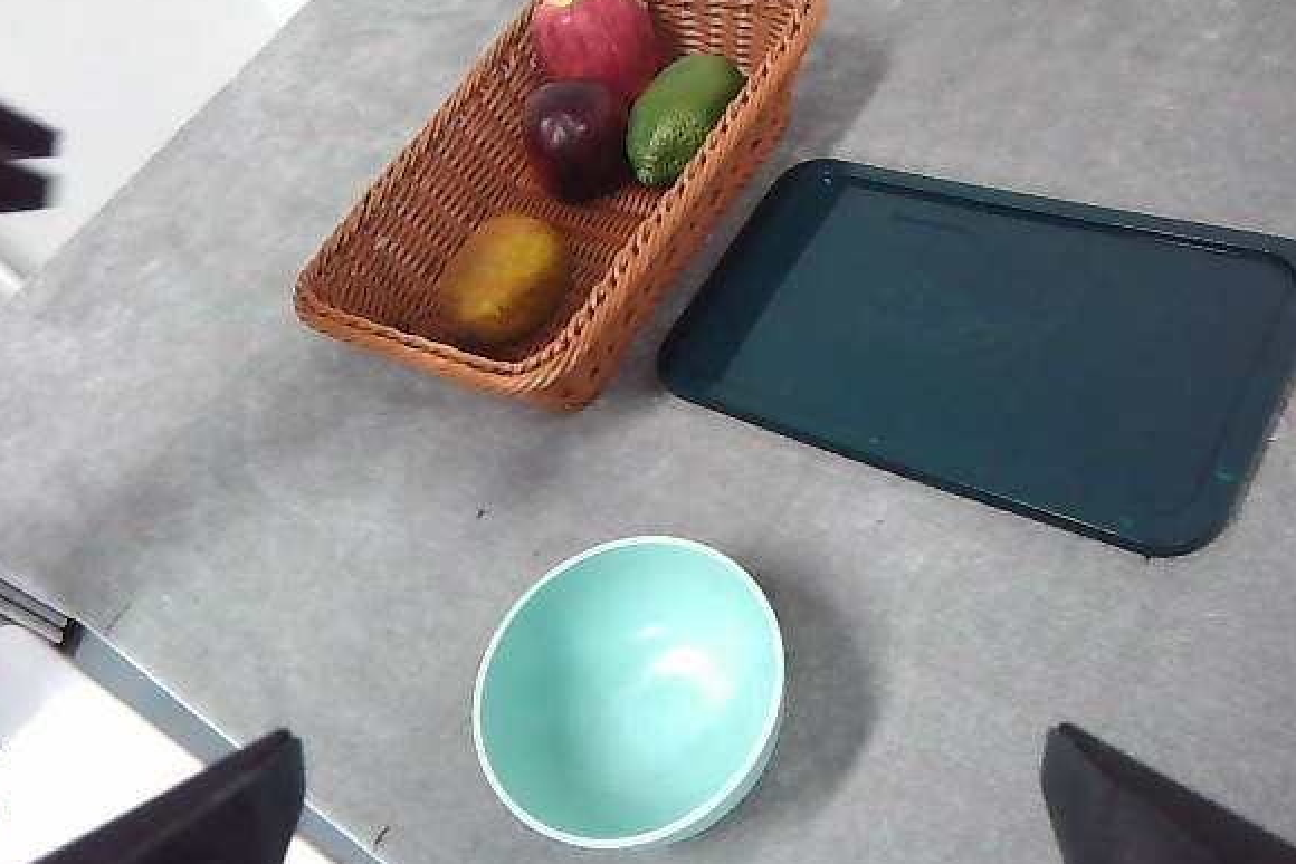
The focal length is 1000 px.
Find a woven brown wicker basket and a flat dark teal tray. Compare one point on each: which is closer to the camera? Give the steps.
Woven brown wicker basket: at (678, 173), depth: about 53.0 cm
Flat dark teal tray: at (990, 344), depth: about 45.4 cm
Comparison: 45.4 < 53.0
Answer: flat dark teal tray
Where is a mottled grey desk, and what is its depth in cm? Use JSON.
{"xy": [278, 498], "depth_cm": 54.9}
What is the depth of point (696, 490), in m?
0.469
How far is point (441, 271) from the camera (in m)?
0.588
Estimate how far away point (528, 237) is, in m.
0.504
